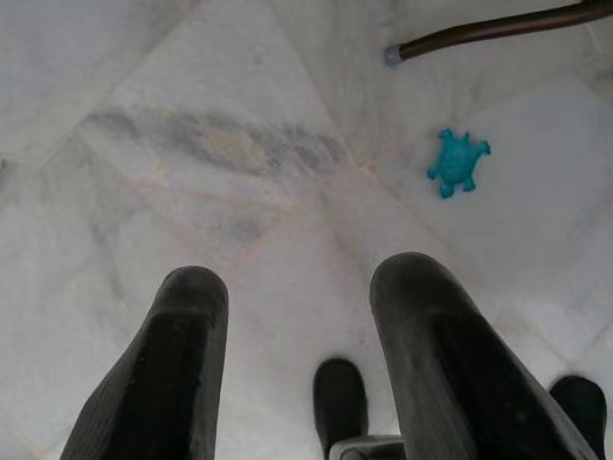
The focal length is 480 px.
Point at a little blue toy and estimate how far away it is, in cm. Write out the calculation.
Position in the image: (460, 156)
Edge pixels: (448, 197), (468, 132)
Size in the image = √((468 − 448)² + (197 − 132)²) = 68 px
Actual size ≈ 9.1 cm
Distance = focal length × actual size ÷ size in the image = 480 × 9.1 ÷ 68 = 64.2 cm
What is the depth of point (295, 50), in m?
0.672
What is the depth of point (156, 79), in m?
0.689
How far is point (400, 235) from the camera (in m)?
0.644
